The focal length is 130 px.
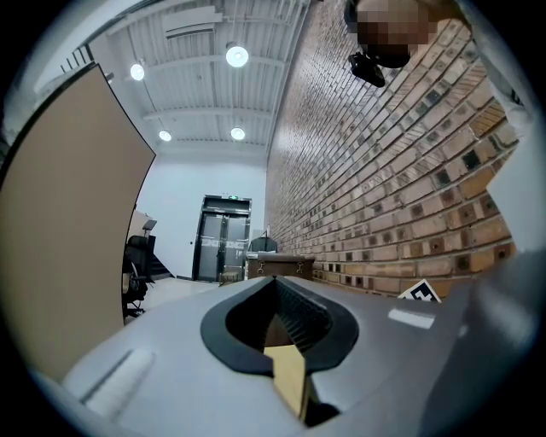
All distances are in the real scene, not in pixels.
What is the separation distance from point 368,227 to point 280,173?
2.235m

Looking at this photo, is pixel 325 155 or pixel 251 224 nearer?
pixel 325 155

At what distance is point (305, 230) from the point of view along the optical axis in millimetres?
1144

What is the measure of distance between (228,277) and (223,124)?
5247 mm

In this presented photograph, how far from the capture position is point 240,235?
175.27 inches

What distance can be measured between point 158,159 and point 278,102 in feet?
17.708

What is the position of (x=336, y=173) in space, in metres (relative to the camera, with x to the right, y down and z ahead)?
(0.396, -0.268, 0.739)

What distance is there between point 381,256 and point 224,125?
5.844 metres

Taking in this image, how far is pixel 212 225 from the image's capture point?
433.2 cm

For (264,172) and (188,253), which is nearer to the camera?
(188,253)

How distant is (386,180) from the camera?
406mm

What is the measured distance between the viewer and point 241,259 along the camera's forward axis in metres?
4.250

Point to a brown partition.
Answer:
(69, 213)

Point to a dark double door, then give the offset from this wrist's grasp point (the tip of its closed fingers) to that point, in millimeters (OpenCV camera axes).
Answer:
(223, 238), offset (-1742, 731, 4201)

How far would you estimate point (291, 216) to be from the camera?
1586mm

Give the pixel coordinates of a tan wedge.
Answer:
[288,375]

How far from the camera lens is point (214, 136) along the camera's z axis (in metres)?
4.733

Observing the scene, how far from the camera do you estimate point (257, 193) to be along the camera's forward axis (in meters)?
4.899

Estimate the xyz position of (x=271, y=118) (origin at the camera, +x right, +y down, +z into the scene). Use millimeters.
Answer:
(-56, -3287, 3696)

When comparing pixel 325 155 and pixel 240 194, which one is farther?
pixel 240 194
